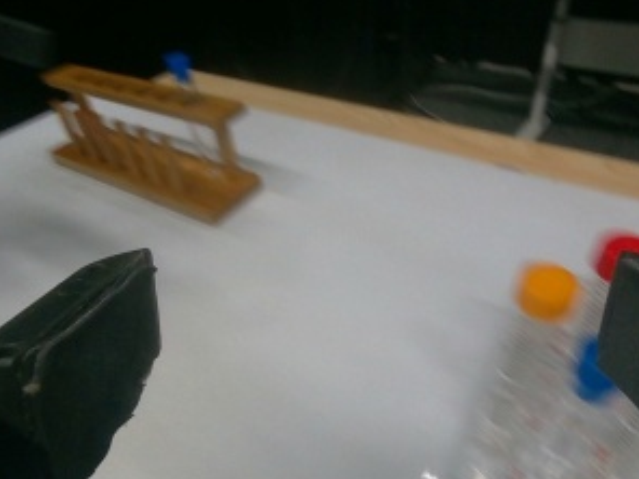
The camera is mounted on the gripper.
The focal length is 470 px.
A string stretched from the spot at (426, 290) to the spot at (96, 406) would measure 28.5 centimetres.
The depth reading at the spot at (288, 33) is 159.4 centimetres.
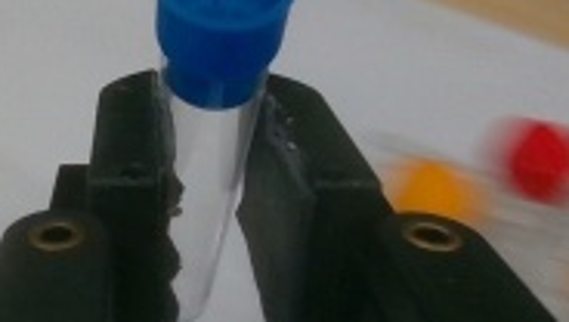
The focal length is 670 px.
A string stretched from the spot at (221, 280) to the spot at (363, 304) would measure 20.6 centimetres.
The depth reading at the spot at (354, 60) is 39.1 centimetres.
